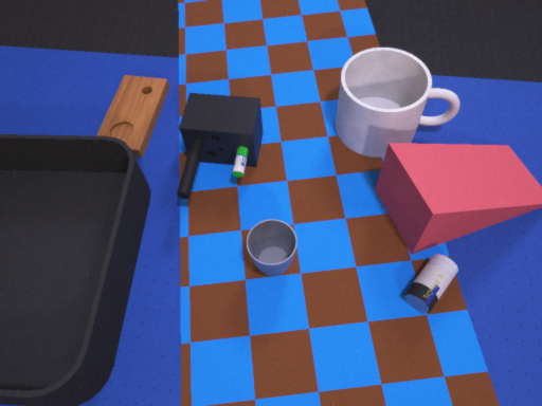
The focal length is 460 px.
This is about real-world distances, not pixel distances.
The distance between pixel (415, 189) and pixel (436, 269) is 0.077 metres.
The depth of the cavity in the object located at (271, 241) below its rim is 0.042 metres.
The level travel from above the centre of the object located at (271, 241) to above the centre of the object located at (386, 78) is 0.207 metres.
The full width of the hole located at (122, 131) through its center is 0.028 metres.
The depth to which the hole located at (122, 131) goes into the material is 0.004 metres.
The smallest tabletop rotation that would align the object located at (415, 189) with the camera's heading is 74 deg.
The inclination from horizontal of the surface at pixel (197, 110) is 0 deg.
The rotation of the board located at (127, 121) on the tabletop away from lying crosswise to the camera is 80 deg.
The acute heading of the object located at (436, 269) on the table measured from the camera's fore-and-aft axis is 44 deg.
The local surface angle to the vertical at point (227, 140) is 0 deg.
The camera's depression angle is 59 deg.
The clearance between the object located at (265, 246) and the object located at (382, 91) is 0.138 metres.
